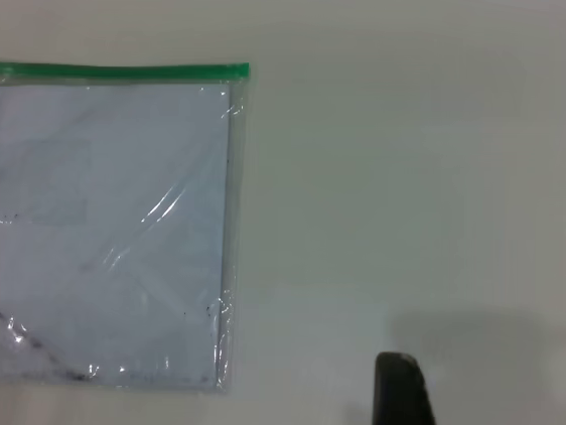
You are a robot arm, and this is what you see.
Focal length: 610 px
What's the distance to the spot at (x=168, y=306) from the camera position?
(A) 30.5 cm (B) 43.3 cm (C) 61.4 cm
B
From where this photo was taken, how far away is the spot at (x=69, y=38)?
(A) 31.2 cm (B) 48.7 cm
B
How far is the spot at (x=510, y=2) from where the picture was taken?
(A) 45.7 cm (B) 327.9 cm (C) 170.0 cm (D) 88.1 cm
A
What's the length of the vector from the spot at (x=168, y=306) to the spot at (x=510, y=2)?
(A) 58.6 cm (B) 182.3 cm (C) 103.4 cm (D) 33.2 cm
D
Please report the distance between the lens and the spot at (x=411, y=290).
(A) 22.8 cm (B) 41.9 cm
B
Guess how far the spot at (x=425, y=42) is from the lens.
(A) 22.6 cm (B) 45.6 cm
B
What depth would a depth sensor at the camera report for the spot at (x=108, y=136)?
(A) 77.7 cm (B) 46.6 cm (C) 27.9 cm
B
